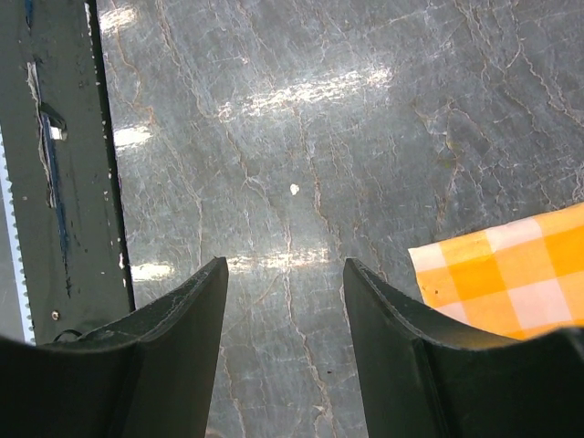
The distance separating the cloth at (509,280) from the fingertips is 14.2 centimeters.
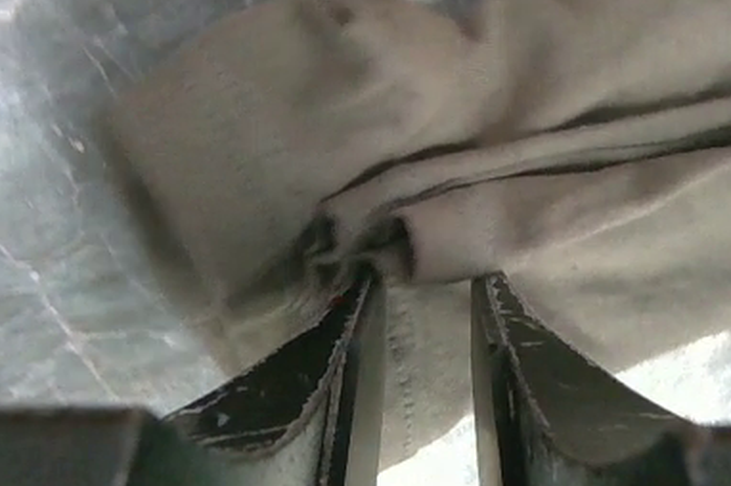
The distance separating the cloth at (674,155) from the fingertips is 6.2 centimeters.
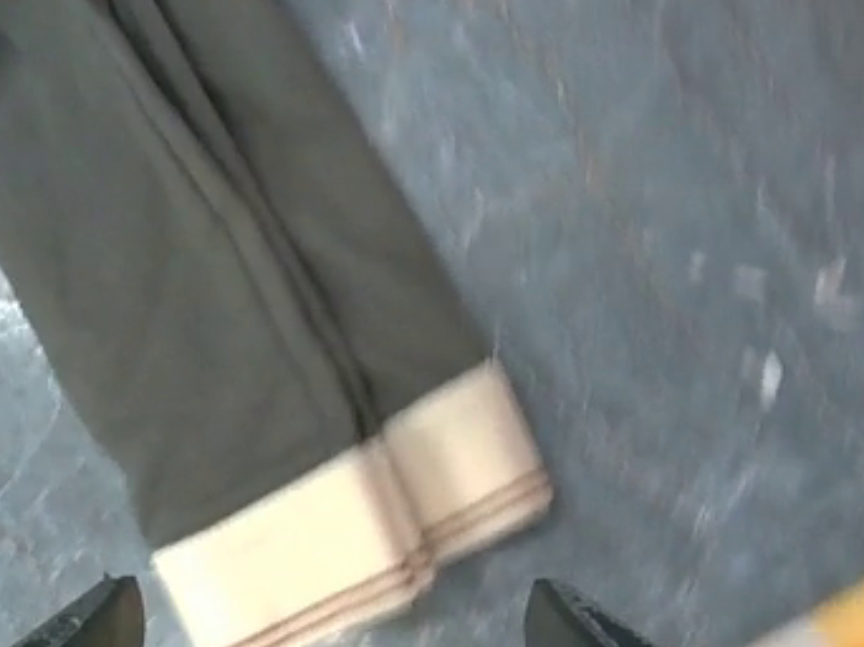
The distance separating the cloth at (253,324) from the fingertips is 11.7 centimeters.
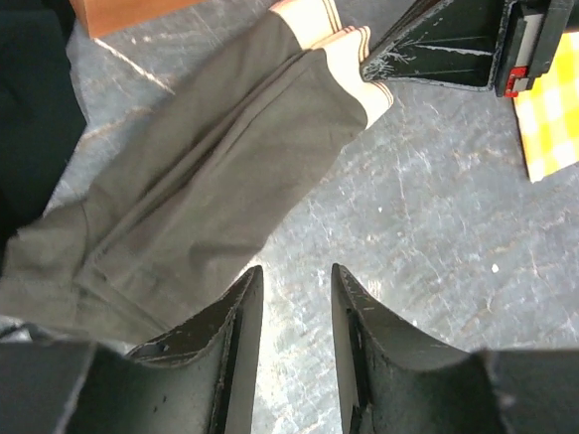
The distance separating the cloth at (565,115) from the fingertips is 35.2 centimeters.
